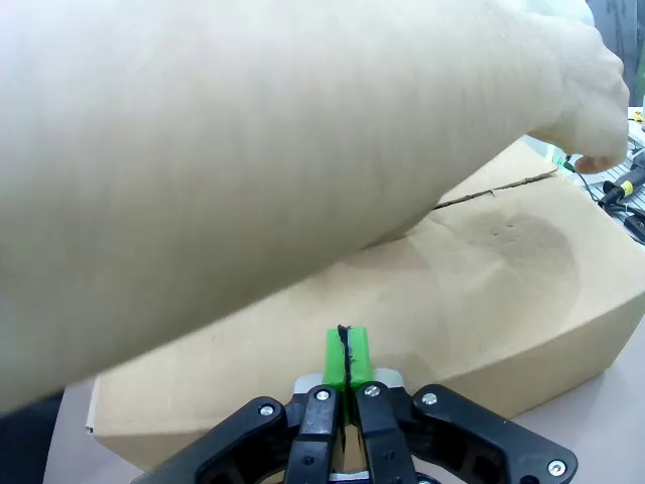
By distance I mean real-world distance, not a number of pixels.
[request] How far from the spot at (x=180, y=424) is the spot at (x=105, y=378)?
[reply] 6.5 cm
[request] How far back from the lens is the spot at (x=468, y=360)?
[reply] 15.7 cm
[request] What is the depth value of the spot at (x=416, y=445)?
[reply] 9.8 cm
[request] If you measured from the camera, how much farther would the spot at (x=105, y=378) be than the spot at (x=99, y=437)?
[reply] 3.2 cm
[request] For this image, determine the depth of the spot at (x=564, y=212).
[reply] 21.7 cm
